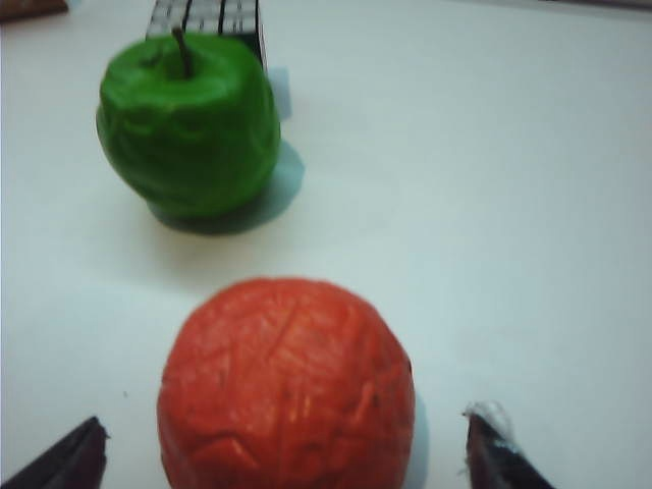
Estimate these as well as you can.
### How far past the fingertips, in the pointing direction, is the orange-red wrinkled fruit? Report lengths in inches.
0.4 in

